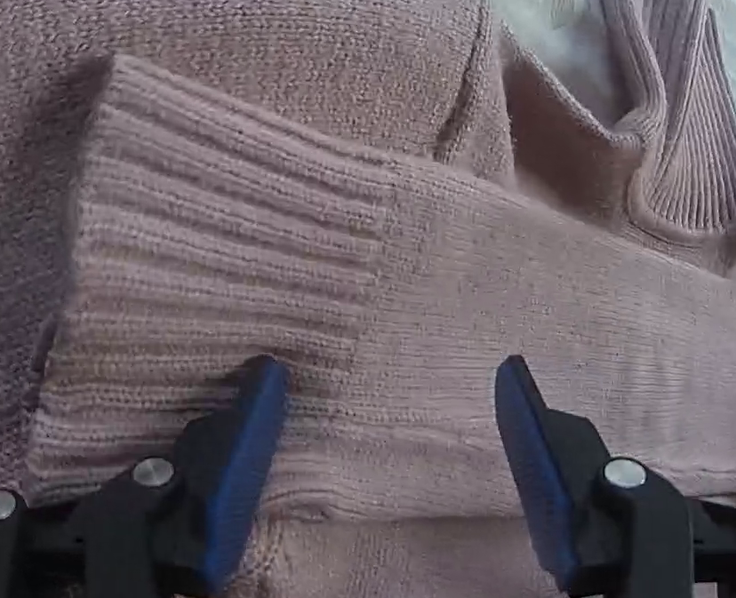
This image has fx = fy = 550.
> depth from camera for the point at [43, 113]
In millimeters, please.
85 mm
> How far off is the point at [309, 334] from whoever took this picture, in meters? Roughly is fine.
0.12 m
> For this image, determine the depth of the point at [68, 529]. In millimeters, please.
70 mm
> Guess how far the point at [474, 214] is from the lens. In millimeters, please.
157 mm
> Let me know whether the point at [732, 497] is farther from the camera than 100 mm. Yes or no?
yes
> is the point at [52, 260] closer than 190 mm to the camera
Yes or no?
yes
